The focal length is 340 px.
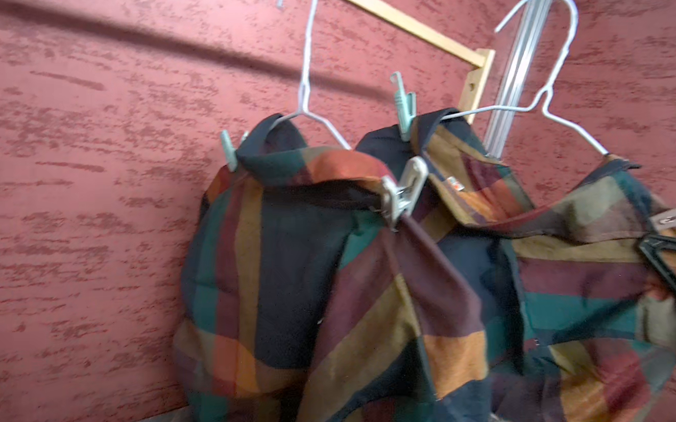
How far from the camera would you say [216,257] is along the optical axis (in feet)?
1.17

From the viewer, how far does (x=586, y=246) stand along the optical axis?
34.2 cm

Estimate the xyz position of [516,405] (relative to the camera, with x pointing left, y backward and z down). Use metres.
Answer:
(-0.182, -0.345, 0.186)

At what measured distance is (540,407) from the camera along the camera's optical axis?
33.3 cm

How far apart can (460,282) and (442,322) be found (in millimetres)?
22

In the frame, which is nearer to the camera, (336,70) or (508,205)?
(508,205)

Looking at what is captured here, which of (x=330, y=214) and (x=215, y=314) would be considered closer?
(x=330, y=214)

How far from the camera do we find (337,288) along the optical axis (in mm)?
220

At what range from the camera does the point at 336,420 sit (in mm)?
240

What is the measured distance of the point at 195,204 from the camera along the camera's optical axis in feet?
1.59

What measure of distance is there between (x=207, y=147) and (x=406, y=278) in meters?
0.37

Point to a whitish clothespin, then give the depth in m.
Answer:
(403,192), 0.206 m

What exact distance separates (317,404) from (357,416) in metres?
0.05

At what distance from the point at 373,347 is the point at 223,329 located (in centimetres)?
21.9

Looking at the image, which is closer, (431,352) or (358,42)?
(431,352)

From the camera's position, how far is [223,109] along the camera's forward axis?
0.47 meters

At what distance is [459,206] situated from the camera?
1.241 ft

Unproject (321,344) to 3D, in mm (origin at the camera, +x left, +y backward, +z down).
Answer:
(11, -218, 82)
